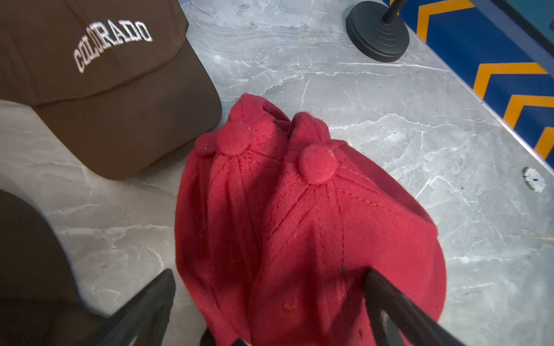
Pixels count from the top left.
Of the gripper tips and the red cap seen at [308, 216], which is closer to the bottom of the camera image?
the gripper tips
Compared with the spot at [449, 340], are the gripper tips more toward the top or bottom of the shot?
top
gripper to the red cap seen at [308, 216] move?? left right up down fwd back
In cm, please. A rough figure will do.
right by 2 cm, then up by 4 cm, then forward by 0 cm
